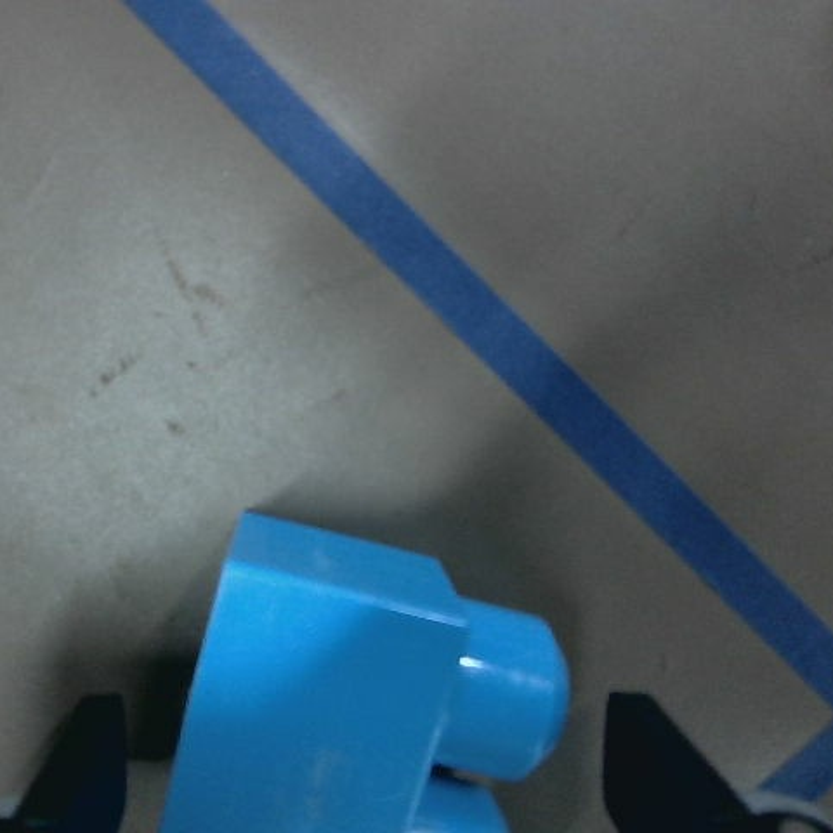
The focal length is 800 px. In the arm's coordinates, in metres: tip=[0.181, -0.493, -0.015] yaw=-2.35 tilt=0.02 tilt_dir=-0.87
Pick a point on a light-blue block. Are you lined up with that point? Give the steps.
Light-blue block: at (351, 675)
Spot straight below the gripper: (370, 708)
Offset right in the image ≈ -0.006 m
Offset up in the image ≈ 0.024 m
Image right, in the arm's axes = (cos(yaw), sin(yaw)) = (cos(-2.35), sin(-2.35)) = (-0.703, -0.711)
Image up, in the arm's axes = (-sin(yaw), cos(yaw)) = (0.711, -0.703)
Move = offset right × image right + offset up × image up = -0.006 × (-0.703, -0.711) + 0.024 × (0.711, -0.703) = (0.021, -0.013) m
Goal = tip + move = (0.181, -0.493) + (0.021, -0.013) = (0.202, -0.506) m
Length of the move = √(0.021² + (-0.013)²) = 0.025 m
Lined up (within 0.02 m)? 0.025 ≥ 0.02, so no
